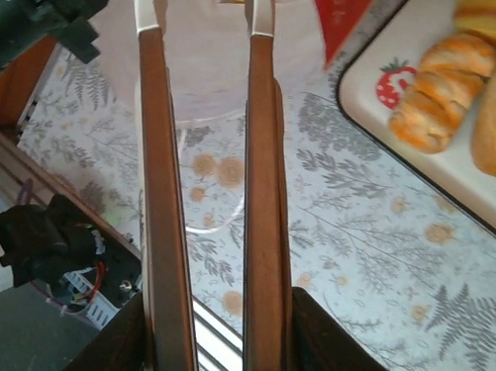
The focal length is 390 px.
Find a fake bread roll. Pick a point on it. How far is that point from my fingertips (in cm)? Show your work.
Where the fingertips would meet: at (218, 307), depth ~ 9.6 cm
Fake bread roll: at (437, 103), depth ~ 34.8 cm
Forward = object depth - fingertip depth = 34.8 - 9.6 = 25.2 cm
Right of the fingertips ~ 20.5 cm
Down from the fingertips ~ -10.1 cm
Total distance = sqrt(forward**2 + right**2 + down**2) = sqrt(25.2**2 + 20.5**2 + (-10.1)**2) = 34.0 cm
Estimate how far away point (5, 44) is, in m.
0.236
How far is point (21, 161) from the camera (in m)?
0.652
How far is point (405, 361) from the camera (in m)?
0.380
